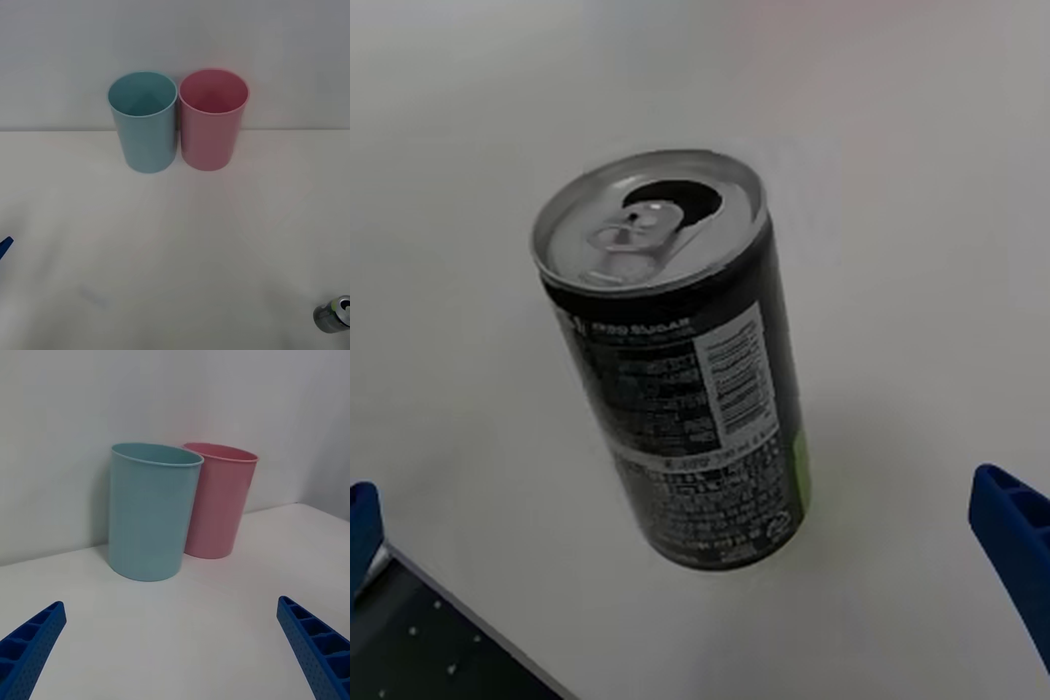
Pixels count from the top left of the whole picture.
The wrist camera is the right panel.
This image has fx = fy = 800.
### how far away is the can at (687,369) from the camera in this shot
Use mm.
About 166 millimetres from the camera.

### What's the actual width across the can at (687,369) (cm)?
Something like 4.9 centimetres.

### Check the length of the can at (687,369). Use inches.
Around 4.4 inches long.

